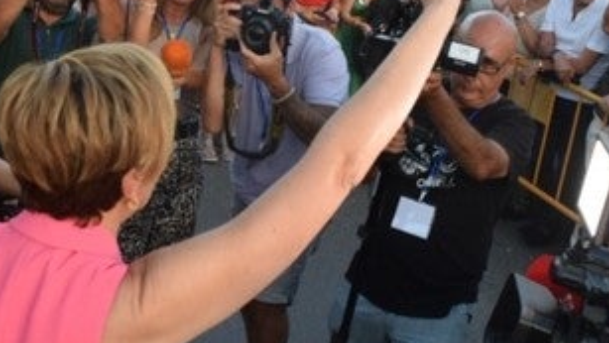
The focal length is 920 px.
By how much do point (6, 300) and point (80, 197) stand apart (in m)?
0.20

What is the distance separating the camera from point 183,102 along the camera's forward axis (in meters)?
3.71

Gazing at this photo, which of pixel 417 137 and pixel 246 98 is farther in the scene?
pixel 246 98

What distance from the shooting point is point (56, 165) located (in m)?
1.50

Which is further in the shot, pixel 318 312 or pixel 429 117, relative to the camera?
pixel 318 312

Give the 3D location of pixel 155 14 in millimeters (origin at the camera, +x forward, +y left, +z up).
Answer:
(3796, 622, 655)

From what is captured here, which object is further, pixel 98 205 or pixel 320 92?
pixel 320 92

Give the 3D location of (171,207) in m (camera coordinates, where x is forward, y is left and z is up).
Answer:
(3.30, 0.48, -0.13)

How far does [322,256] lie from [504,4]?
2955 millimetres

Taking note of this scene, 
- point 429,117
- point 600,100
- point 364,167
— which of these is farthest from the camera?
point 600,100

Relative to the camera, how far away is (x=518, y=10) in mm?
7244

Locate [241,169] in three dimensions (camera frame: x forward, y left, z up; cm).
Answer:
(379, 26, 1)

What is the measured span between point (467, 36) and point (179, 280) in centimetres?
194

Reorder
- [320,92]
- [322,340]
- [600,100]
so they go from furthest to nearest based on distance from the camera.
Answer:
[600,100] > [322,340] > [320,92]

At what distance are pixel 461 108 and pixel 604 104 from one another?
2837mm

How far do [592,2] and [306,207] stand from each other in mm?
5334

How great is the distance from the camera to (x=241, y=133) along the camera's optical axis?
3758mm

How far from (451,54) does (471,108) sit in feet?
1.11

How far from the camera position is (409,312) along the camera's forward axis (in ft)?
10.3

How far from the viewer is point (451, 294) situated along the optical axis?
3.13 m

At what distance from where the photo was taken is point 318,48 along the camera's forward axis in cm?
355

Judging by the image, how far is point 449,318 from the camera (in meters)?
3.16

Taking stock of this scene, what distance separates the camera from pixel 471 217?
307cm
